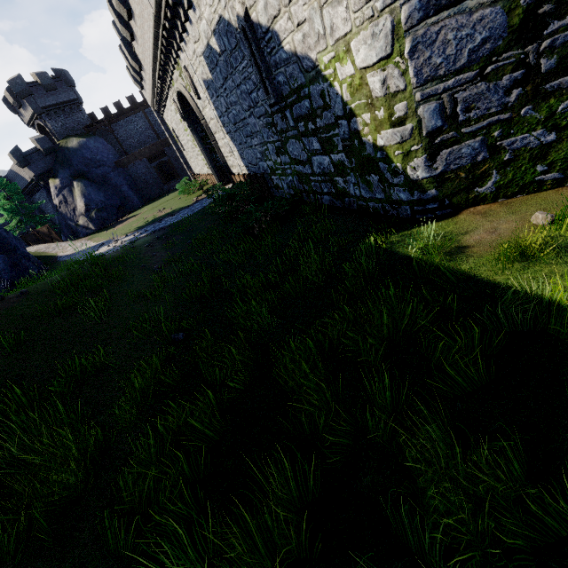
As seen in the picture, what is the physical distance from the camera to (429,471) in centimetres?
242

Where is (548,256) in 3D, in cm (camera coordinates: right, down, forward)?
(378, -40, 407)

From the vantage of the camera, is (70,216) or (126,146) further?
(126,146)

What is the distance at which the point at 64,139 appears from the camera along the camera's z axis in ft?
117

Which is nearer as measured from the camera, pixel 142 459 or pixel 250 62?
pixel 142 459

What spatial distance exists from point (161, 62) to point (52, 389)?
19445mm

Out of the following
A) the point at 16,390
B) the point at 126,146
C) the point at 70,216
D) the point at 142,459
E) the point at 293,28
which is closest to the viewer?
the point at 142,459

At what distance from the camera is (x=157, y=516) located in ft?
9.04

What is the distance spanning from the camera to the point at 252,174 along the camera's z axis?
48.1 feet

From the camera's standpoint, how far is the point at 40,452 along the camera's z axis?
12.8ft

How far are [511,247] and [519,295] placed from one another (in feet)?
4.16

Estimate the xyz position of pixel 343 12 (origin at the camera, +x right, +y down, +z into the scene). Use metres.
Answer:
(1.07, -4.86, 5.09)

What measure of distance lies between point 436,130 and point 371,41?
1.91 metres

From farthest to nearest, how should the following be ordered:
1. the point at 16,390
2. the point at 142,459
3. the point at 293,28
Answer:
1. the point at 293,28
2. the point at 16,390
3. the point at 142,459

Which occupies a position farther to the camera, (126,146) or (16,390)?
(126,146)

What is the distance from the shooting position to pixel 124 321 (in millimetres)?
6988

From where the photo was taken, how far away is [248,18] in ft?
24.7

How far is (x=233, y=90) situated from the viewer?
1094cm

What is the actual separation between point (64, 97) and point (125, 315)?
44.0 metres

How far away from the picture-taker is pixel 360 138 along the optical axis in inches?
255

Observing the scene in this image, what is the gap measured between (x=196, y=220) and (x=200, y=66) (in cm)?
713

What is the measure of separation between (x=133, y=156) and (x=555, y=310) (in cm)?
4371

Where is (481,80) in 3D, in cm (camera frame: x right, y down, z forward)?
(324, -334, 466)
